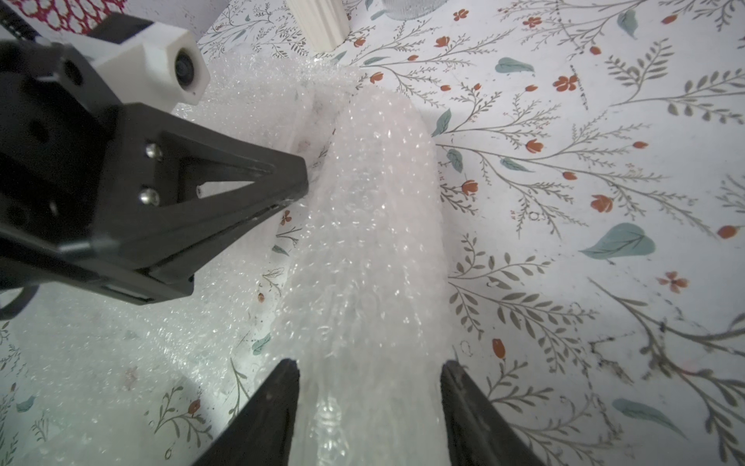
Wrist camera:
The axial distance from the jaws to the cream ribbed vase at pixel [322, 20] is 31.1 centimeters.
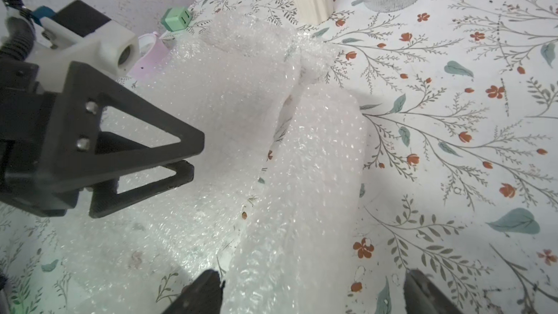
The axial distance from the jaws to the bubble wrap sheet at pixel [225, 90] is 30.6 centimeters.
